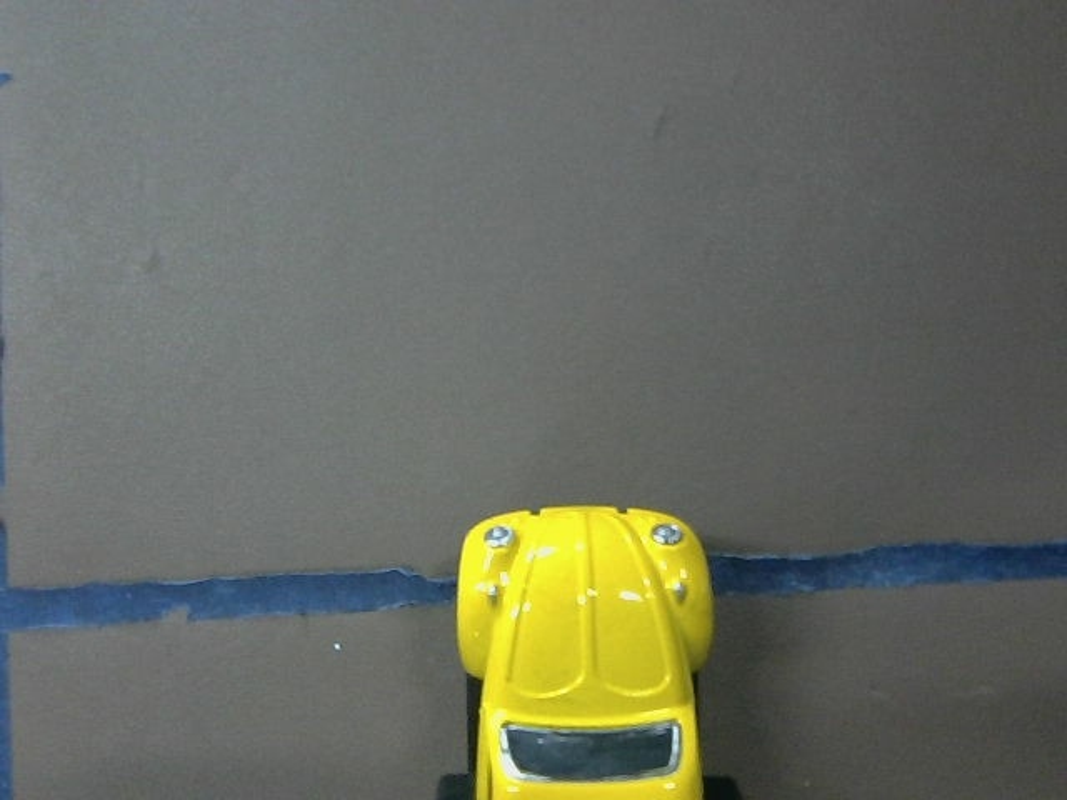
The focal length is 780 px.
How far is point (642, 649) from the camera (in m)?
0.125
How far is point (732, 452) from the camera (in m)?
0.179
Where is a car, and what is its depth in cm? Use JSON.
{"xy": [584, 600], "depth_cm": 12.8}
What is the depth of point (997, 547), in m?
0.178
